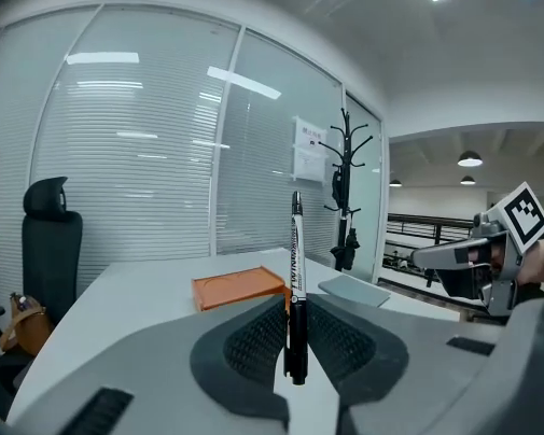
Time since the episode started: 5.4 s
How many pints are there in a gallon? There are eight pints in a gallon.
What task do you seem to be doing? I seem to be picking up or moving a marker pen over a white table.
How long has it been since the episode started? It has been 5.4 seconds since the episode started.
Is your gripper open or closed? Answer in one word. Closed
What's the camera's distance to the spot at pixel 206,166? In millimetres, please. About 866 mm from the camera.
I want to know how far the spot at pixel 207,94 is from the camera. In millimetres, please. Somewhere near 807 mm.
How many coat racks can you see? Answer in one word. One
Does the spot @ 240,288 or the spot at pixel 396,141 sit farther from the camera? The spot at pixel 396,141 is the farther one.
